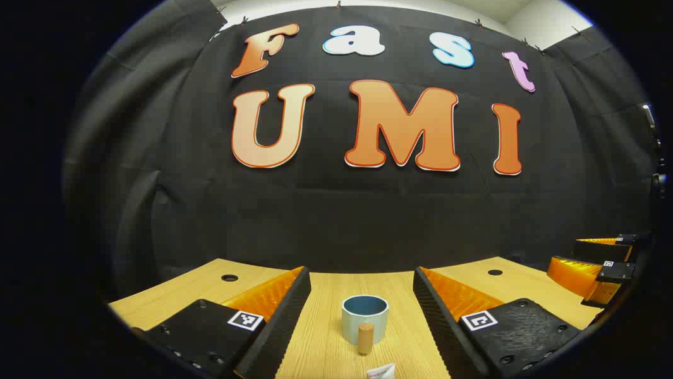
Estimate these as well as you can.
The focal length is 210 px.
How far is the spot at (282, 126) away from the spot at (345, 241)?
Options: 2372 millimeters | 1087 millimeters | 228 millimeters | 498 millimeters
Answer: 498 millimeters
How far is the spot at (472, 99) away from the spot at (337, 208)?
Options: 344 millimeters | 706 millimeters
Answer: 706 millimeters
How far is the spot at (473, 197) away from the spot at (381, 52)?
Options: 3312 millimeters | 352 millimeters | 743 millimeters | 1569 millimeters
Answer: 743 millimeters
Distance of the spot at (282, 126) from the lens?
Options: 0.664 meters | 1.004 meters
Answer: 0.664 meters
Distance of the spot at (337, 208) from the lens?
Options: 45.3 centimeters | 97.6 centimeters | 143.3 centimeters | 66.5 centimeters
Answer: 66.5 centimeters
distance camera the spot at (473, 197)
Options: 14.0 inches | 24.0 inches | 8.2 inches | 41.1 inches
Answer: 24.0 inches
